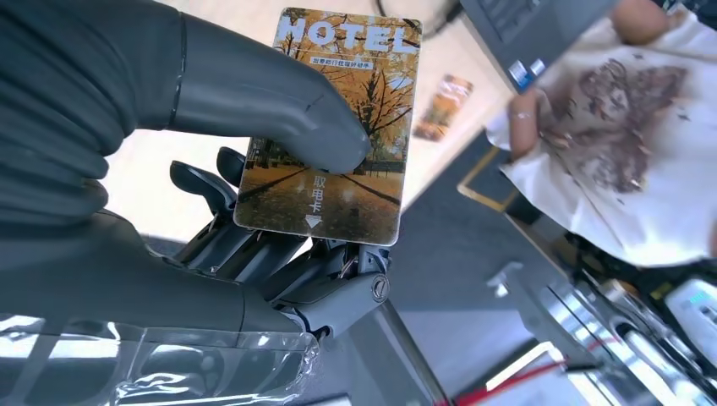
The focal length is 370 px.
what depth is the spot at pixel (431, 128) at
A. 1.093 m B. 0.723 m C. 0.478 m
C
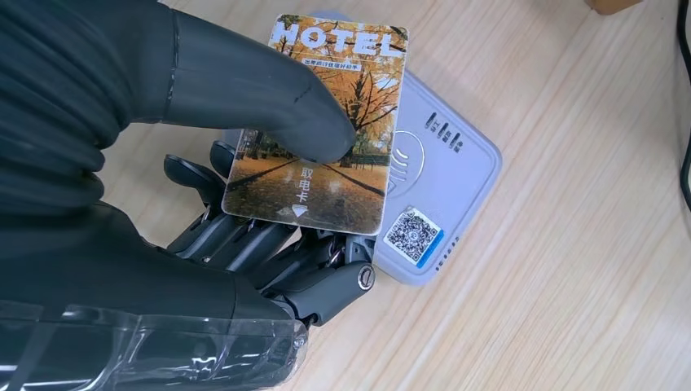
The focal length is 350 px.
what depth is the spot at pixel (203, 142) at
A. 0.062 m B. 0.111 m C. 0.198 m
C
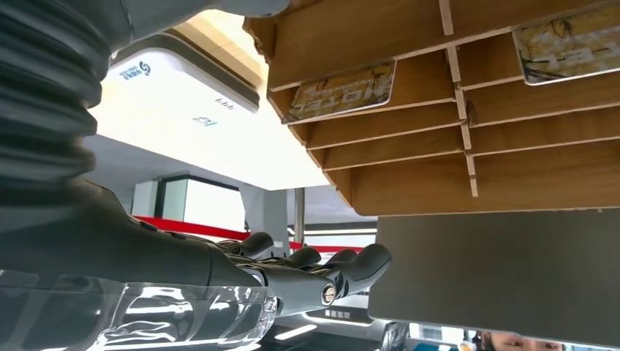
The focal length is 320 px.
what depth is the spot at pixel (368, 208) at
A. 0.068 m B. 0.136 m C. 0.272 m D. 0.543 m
C
